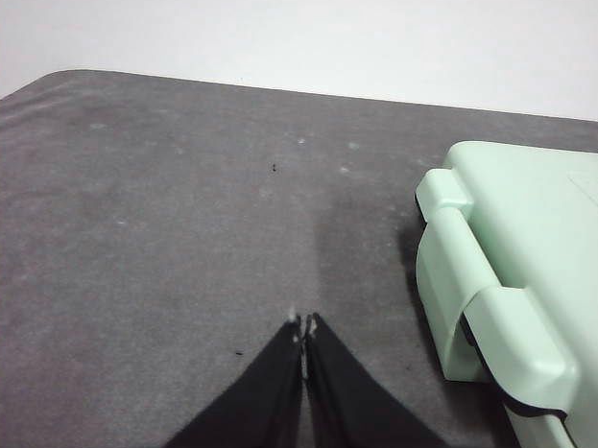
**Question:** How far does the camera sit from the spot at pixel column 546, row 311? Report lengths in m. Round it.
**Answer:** 0.19 m.

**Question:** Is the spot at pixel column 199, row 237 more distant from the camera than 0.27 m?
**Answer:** Yes.

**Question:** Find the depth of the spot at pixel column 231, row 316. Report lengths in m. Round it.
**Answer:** 0.28 m.

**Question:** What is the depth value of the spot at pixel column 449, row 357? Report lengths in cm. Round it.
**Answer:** 24 cm.

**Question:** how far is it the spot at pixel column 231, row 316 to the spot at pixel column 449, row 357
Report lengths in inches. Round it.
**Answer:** 5 in.

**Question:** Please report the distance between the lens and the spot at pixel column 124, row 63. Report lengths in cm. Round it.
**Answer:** 66 cm.

